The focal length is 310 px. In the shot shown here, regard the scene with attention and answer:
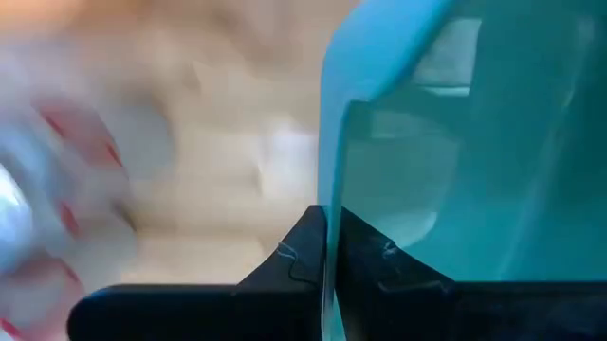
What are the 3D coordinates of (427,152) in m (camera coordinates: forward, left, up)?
(0.204, -0.082, 0.010)

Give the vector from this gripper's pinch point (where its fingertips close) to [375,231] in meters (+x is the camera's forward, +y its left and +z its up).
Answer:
(-0.027, -0.009, 0.002)

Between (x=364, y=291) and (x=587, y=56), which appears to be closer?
(x=364, y=291)

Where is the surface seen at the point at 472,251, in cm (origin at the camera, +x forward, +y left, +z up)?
(21.3, -11.8, -5.8)

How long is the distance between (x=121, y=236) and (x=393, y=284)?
0.260 m

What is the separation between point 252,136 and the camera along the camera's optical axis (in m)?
0.227

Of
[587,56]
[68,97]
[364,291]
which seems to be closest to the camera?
[364,291]

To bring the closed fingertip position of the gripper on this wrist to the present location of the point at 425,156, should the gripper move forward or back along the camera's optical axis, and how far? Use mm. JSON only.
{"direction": "forward", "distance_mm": 95}

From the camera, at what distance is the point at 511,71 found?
0.646ft

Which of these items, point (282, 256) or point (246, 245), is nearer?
point (282, 256)

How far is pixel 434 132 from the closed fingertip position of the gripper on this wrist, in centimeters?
12.8

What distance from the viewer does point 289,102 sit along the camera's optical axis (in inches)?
8.65

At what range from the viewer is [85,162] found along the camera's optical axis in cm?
23.5

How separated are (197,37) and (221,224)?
140mm

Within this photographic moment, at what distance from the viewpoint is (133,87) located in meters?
0.219

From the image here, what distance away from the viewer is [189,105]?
0.727 feet

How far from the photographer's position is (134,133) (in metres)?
0.228

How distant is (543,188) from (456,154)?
65mm

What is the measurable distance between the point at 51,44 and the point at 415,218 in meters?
0.280

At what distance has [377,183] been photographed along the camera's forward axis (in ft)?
0.662

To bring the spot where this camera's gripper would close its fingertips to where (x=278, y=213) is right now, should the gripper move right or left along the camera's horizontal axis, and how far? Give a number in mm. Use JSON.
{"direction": "left", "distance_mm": 30}

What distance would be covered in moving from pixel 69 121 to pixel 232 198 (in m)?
0.134

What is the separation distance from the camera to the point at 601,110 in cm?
19.0

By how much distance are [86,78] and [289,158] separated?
15.7 centimetres

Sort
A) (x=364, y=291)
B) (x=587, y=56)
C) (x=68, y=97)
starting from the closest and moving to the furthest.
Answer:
(x=364, y=291) < (x=587, y=56) < (x=68, y=97)

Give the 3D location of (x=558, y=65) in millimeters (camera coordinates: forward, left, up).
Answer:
(195, -164, 66)
